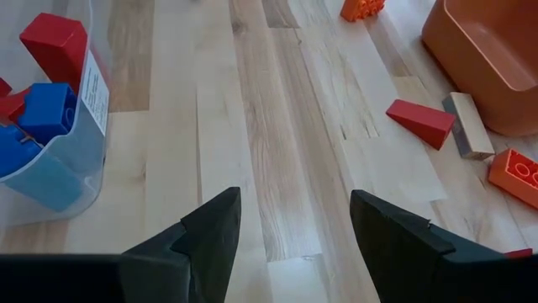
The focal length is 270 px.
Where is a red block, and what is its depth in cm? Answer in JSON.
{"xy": [420, 122], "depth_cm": 27.1}
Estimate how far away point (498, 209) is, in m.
0.250
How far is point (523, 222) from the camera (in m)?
0.247
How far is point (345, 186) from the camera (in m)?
0.241
